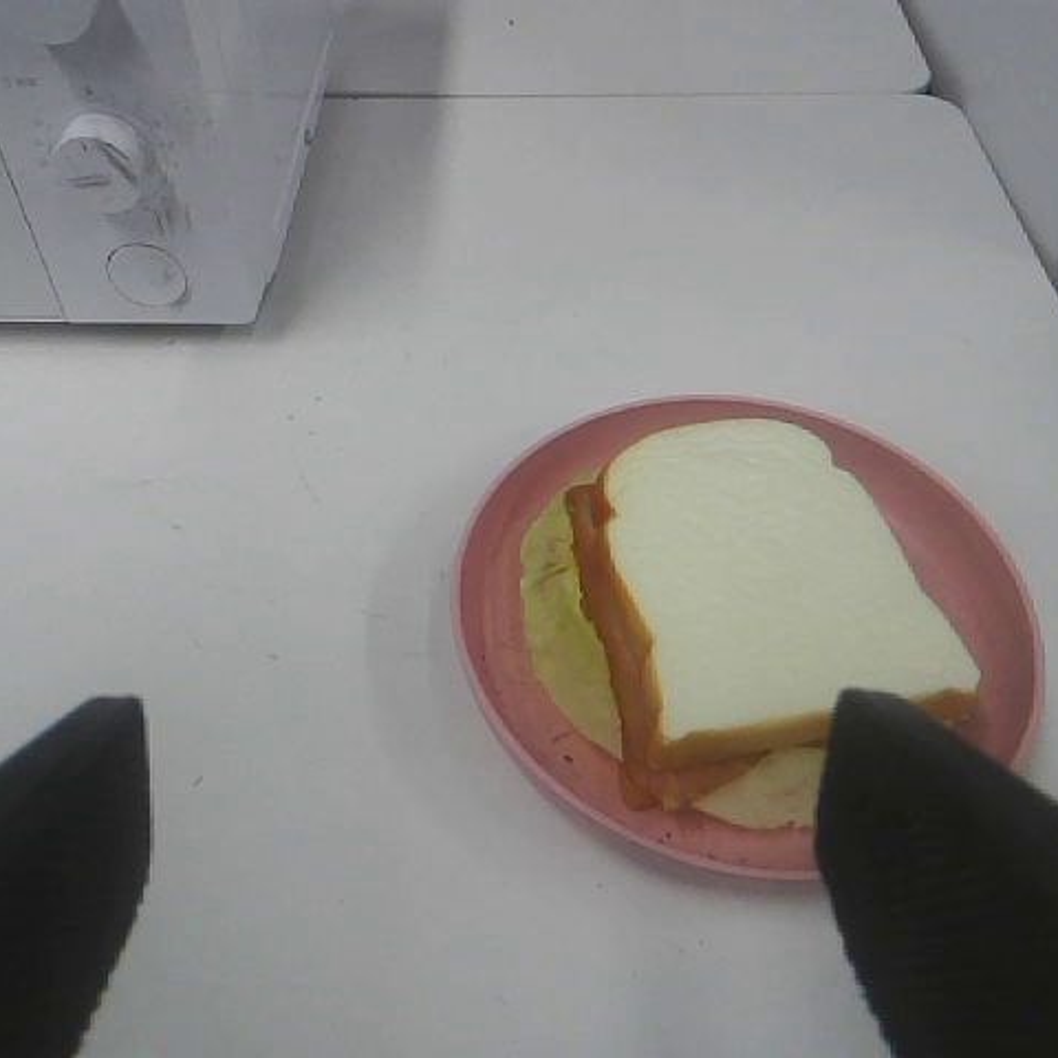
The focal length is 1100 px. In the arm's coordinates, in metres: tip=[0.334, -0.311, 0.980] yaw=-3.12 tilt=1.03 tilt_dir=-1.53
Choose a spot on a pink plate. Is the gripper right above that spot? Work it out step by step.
Pink plate: pixel (970, 552)
Going straight down, the gripper lands: below the image
Offset right in the image ≈ 0.187 m
Offset up in the image ≈ 0.192 m
Image right, in the arm's axes = (cos(yaw), sin(yaw)) = (cos(-3.12), sin(-3.12)) = (-1.000, -0.022)
Image up, in the arm's axes = (-sin(yaw), cos(yaw)) = (0.022, -1.000)
Move = offset right × image right + offset up × image up = 0.187 × (-1.000, -0.022) + 0.192 × (0.022, -1.000) = (-0.183, -0.196) m
Goal = tip + move = (0.334, -0.311) + (-0.183, -0.196) = (0.151, -0.507) m
Length of the move = √((-0.183)² + (-0.196)²) = 0.268 m
Lined up (within 0.02 m)? 0.268 ≥ 0.02, so no
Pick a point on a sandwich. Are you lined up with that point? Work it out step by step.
Sandwich: pixel (770, 574)
Going straight down, the gripper lands: below the image
Offset right in the image ≈ 0.101 m
Offset up in the image ≈ 0.164 m
Image right, in the arm's axes = (cos(yaw), sin(yaw)) = (cos(-3.12), sin(-3.12)) = (-1.000, -0.022)
Image up, in the arm's axes = (-sin(yaw), cos(yaw)) = (0.022, -1.000)
Move = offset right × image right + offset up × image up = 0.101 × (-1.000, -0.022) + 0.164 × (0.022, -1.000) = (-0.097, -0.166) m
Goal = tip + move = (0.334, -0.311) + (-0.097, -0.166) = (0.237, -0.477) m
Length of the move = √((-0.097)² + (-0.166)²) = 0.192 m
Lined up (within 0.02 m)? 0.192 ≥ 0.02, so no
